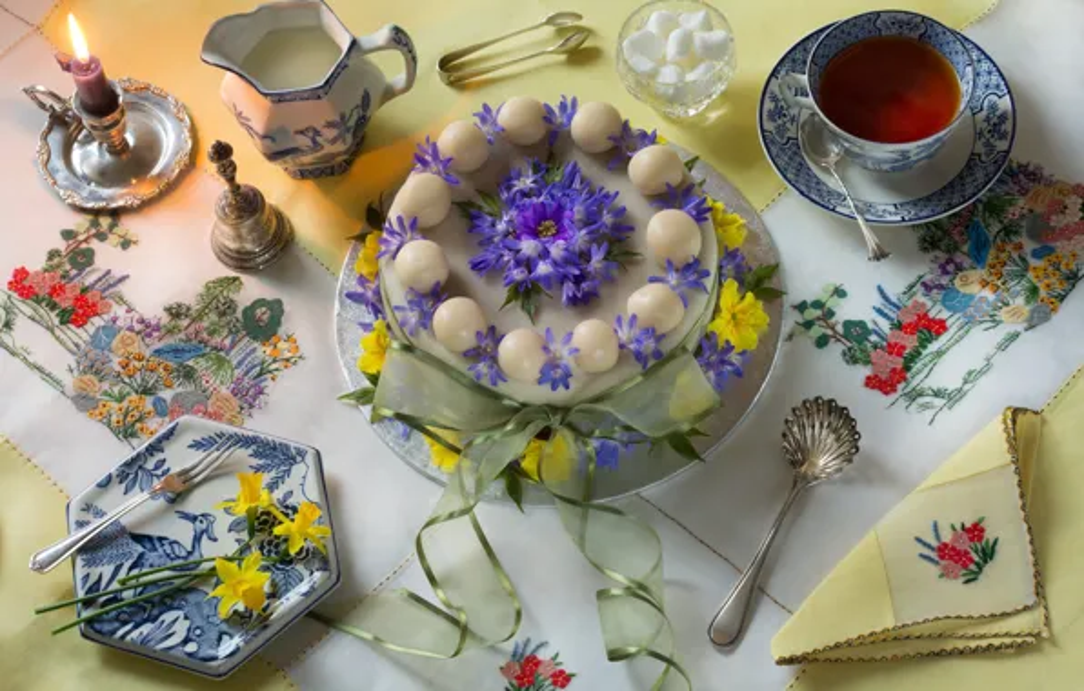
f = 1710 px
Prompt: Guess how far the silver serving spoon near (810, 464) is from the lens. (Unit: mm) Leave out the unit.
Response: 993

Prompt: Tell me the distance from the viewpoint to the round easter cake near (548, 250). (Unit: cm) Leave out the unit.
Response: 95.4

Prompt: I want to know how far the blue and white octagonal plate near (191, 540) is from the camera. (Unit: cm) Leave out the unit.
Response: 98.1

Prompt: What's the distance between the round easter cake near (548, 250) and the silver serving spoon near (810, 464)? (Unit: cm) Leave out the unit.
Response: 19.9

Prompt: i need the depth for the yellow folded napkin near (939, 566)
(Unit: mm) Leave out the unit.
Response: 948

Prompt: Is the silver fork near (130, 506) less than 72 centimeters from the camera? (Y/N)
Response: N

